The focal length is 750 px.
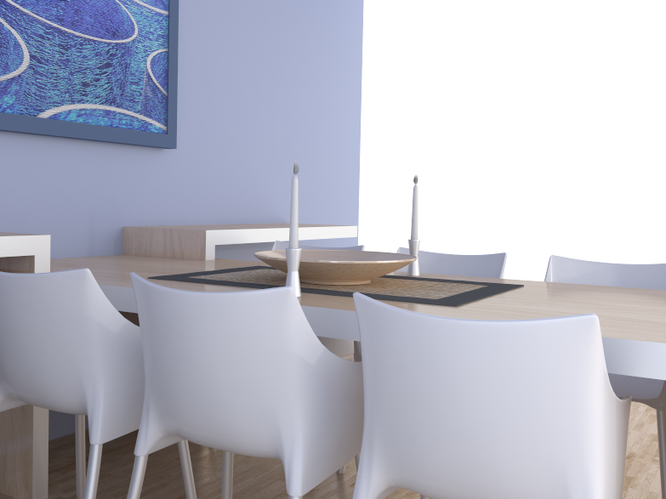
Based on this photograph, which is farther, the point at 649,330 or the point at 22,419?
the point at 22,419

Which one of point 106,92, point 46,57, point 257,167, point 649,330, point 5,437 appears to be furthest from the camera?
point 257,167

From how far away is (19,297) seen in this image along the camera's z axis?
5.98 ft

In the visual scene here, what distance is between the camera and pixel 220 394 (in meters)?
1.57

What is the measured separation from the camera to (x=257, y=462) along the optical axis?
9.15 feet

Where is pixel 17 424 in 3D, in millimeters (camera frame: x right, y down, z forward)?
(-1000, 555, 2383)

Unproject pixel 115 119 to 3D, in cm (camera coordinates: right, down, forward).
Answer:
(-90, -54, 309)

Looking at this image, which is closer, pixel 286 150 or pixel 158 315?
pixel 158 315

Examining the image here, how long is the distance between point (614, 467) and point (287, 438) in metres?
0.62

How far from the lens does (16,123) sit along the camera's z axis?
105 inches

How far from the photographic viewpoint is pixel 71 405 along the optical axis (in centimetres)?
187

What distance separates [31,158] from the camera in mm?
2820

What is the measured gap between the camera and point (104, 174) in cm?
314

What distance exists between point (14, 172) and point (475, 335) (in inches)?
83.3

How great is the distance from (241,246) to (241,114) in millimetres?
701

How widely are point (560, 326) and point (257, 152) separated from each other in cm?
304

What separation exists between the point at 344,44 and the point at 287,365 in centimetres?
367

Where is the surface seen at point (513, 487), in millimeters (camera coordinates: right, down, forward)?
(305, 403, 1296)

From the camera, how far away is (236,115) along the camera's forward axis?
3.90 meters

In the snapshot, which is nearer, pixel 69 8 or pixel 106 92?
pixel 69 8

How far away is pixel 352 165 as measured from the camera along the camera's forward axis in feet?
16.5

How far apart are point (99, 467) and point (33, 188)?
1390mm

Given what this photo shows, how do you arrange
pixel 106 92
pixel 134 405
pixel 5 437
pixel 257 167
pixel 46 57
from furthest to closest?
pixel 257 167, pixel 106 92, pixel 46 57, pixel 5 437, pixel 134 405
